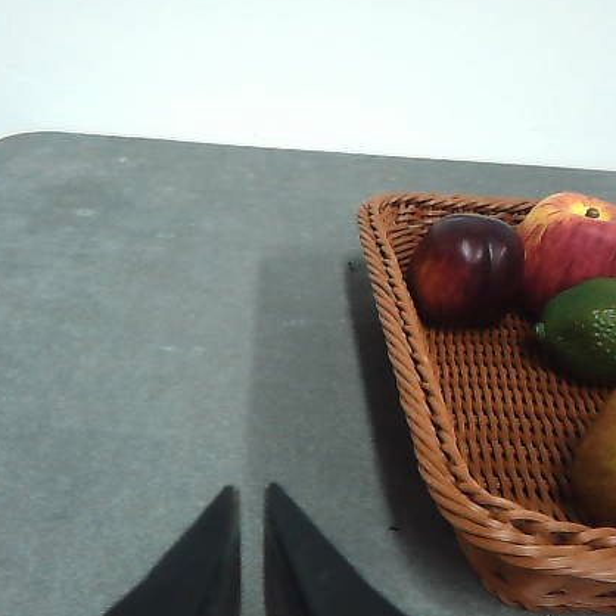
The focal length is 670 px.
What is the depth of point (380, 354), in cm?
38.5
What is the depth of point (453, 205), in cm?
42.6
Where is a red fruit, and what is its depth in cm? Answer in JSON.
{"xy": [466, 268], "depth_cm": 36.2}
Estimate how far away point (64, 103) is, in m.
0.690
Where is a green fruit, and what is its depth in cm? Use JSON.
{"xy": [613, 329], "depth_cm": 32.5}
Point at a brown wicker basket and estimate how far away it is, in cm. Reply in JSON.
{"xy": [498, 423], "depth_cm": 32.1}
